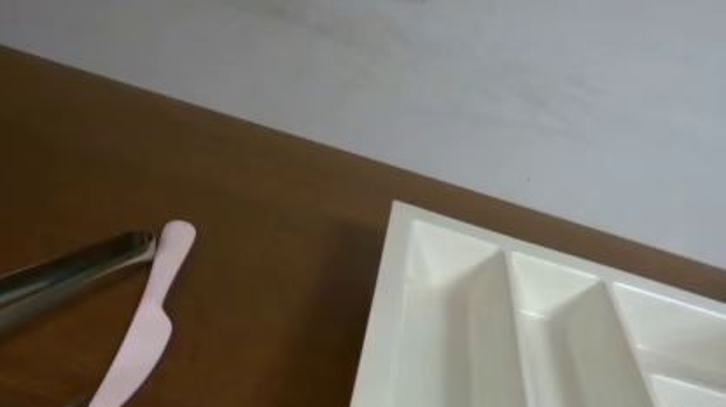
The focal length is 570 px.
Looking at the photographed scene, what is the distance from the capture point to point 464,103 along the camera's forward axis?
60.0 centimetres

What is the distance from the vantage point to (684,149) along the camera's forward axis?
587mm

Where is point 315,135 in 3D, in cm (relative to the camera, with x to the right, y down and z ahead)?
(-5.1, -7.4, 63.7)

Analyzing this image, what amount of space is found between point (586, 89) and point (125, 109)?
18.22 inches

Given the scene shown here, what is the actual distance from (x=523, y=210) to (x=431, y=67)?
186 millimetres

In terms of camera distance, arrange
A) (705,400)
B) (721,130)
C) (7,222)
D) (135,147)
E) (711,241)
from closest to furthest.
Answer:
1. (705,400)
2. (7,222)
3. (135,147)
4. (721,130)
5. (711,241)

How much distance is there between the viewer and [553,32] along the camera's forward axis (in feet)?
1.83

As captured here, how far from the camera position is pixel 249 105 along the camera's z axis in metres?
0.63

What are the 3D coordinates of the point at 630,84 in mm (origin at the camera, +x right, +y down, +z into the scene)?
(270, -120, 568)

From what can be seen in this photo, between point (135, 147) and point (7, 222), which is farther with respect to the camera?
point (135, 147)

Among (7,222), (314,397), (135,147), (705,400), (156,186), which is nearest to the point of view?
(314,397)

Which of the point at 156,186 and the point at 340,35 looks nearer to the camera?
the point at 156,186

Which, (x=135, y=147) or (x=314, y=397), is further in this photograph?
(x=135, y=147)

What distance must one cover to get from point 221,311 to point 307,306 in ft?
0.19

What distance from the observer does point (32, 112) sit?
20.48 inches

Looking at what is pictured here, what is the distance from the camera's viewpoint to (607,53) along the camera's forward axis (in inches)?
22.03

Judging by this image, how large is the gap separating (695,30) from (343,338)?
1.486ft

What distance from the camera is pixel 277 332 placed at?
0.35 meters

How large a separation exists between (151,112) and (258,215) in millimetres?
200

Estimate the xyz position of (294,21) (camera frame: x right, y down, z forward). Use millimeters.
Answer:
(-68, -182, 591)

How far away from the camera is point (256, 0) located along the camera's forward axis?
589mm

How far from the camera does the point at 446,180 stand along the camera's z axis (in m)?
0.64

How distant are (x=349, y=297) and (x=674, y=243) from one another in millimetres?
437
